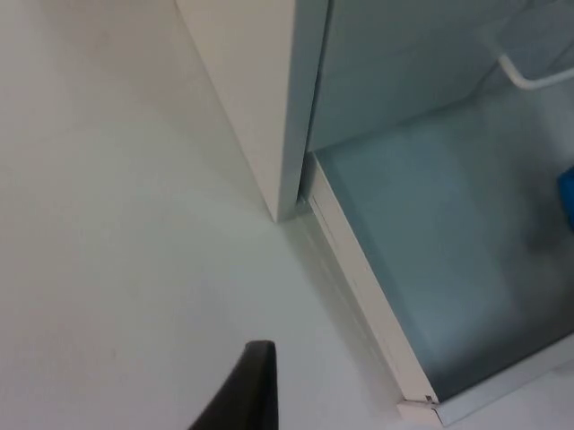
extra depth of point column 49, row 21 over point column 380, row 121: 0.16 m
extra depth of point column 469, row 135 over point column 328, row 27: 0.24 m
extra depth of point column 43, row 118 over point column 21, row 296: 0.06 m
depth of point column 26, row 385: 0.38 m
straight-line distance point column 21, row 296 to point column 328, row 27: 0.31 m
